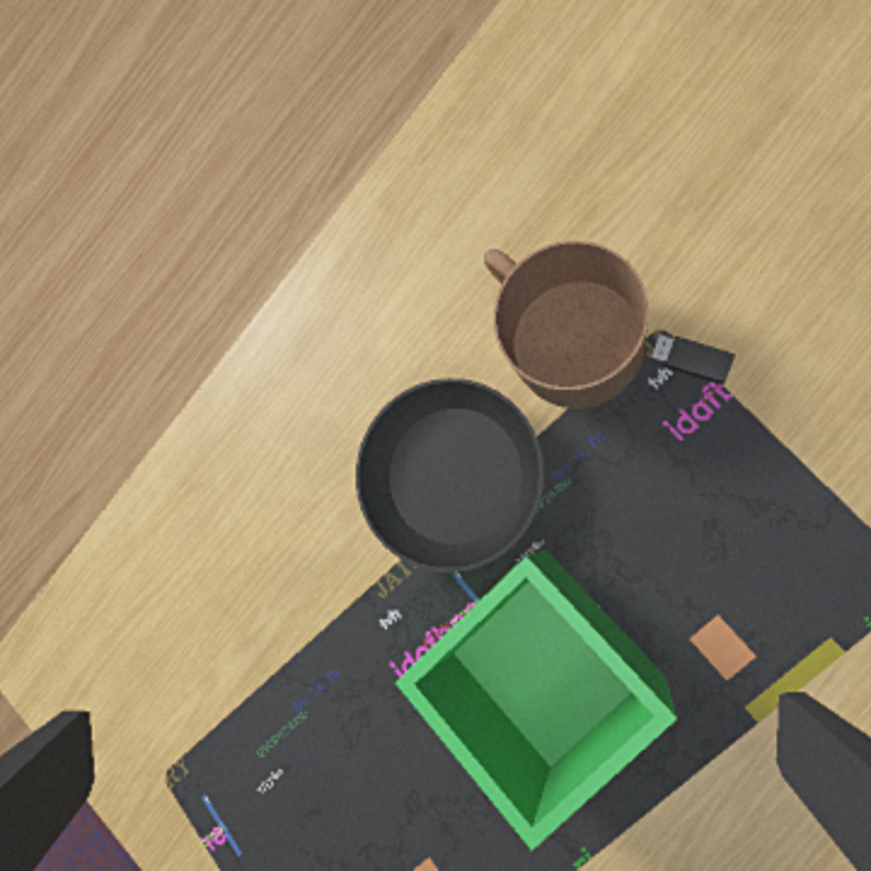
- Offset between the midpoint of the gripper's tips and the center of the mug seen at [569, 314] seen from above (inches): 5.5
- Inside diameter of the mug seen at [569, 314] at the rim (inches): 3.1
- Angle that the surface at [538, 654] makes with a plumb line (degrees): 90
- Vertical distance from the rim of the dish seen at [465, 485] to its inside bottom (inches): 0.8
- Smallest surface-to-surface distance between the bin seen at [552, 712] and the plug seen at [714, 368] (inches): 5.2
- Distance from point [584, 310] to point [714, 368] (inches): 3.3
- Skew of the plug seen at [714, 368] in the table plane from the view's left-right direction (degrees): 22
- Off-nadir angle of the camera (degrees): 17
